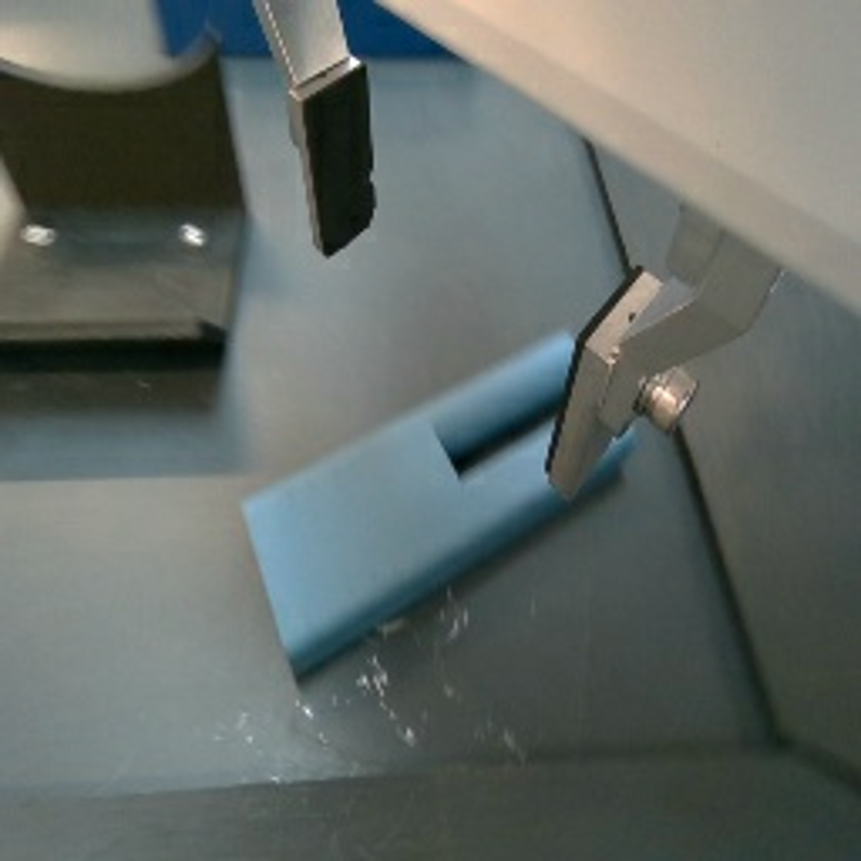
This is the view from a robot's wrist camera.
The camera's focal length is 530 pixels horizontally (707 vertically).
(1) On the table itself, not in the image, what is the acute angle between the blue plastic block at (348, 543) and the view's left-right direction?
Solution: 30 degrees
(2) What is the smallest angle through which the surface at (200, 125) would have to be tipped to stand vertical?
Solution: 3 degrees
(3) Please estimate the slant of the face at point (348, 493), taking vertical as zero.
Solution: 89 degrees
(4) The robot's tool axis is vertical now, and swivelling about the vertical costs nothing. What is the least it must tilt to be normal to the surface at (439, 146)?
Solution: 0 degrees
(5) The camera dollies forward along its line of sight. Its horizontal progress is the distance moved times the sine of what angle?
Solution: 37 degrees
